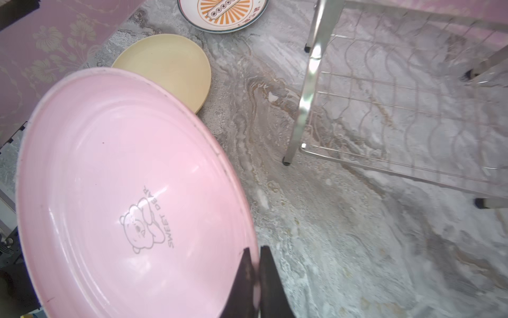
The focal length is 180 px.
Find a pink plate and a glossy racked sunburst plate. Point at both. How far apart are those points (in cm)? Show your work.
Pink plate: at (136, 229), depth ≈ 13.7 cm
Glossy racked sunburst plate: at (240, 12), depth ≈ 39.4 cm
Difference across the image ≈ 35.3 cm
Depth difference = 39.4 - 13.7 = 25.7 cm
Straight-line distance = sqrt(difference across the image^2 + depth difference^2) = sqrt(35.3^2 + 25.7^2) = 43.7 cm
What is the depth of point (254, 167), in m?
0.314
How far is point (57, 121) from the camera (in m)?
0.131
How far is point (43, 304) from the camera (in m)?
0.137
